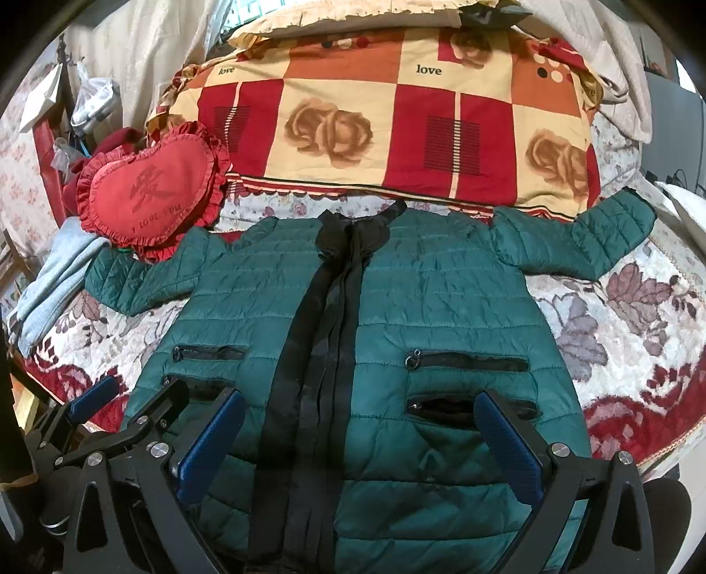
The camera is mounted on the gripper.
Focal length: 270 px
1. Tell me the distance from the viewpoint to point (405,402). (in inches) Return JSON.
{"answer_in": 7.9}
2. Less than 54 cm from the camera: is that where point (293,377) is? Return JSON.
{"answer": true}
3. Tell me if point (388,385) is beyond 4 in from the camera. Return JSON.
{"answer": true}
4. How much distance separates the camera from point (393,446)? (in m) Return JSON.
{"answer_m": 0.179}
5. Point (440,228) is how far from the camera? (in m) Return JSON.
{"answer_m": 0.413}
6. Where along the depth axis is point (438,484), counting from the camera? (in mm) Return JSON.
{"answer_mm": 158}
